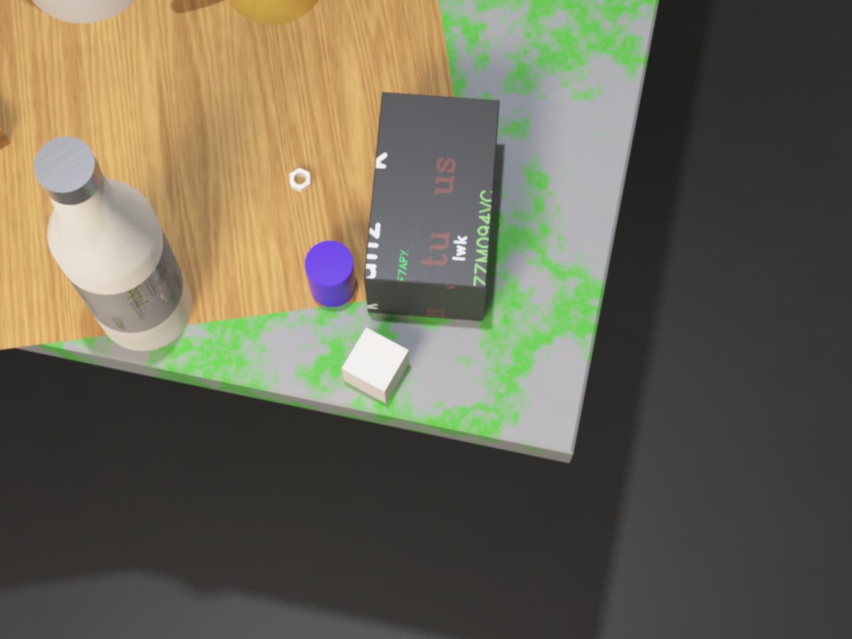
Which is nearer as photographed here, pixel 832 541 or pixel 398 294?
pixel 398 294

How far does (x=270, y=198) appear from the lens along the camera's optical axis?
3.338 feet

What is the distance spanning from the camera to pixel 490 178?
0.948 meters

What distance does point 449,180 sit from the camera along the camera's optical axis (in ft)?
3.109

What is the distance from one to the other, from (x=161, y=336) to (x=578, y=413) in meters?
0.263

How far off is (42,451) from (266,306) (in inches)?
27.88

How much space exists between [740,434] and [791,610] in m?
0.184

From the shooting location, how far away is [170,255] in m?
0.911

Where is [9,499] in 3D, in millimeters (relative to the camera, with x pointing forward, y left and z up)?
(1609, 427, -184)

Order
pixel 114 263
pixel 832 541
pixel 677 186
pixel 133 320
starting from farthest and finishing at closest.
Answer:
pixel 677 186 > pixel 832 541 > pixel 133 320 > pixel 114 263

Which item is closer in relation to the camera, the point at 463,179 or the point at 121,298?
the point at 121,298

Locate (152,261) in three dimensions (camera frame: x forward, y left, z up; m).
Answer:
(0.872, 0.152, 0.032)

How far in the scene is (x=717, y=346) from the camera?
5.431 feet

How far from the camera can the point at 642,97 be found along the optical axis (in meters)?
1.740

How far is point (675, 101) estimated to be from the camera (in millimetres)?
1738

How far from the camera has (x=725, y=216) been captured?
1.698 m

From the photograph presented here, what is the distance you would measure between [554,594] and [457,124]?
745 mm
